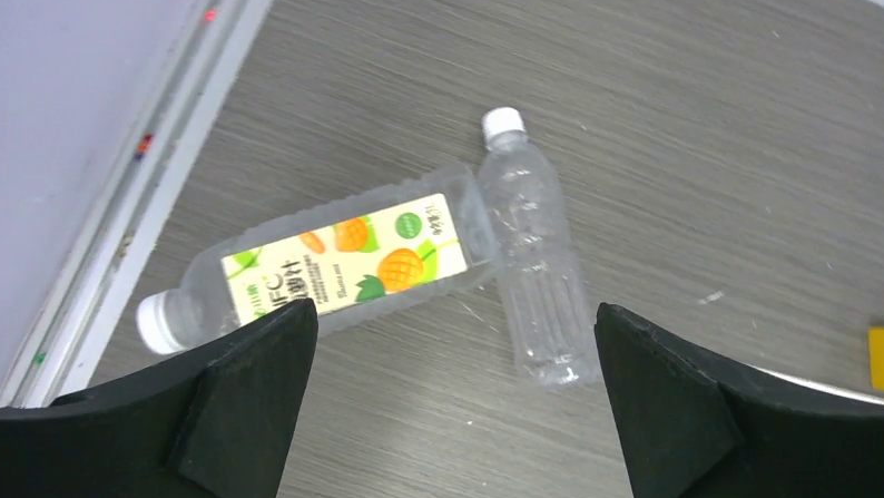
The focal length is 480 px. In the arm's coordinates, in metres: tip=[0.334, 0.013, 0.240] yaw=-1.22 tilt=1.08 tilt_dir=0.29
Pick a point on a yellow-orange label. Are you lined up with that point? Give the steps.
Yellow-orange label: at (356, 261)
Where the gripper would land if it went straight down: (426, 336)
Offset right in the picture ≈ -0.046 m
Offset up in the picture ≈ 0.041 m
Picture right, in the arm's axes = (cos(yaw), sin(yaw)) = (cos(-1.22), sin(-1.22)) = (0.344, -0.939)
Picture up, in the arm's axes = (-sin(yaw), cos(yaw)) = (0.939, 0.344)
Move = offset right · picture right + offset up · picture up = -0.046 · (0.344, -0.939) + 0.041 · (0.939, 0.344) = (0.023, 0.057) m
Target = tip + move = (0.334, 0.013) + (0.023, 0.057) = (0.357, 0.070) m
Length of the move = √(0.023² + 0.057²) = 0.061 m
Lined up (within 0.02 m)? 0.061 ≥ 0.02, so no
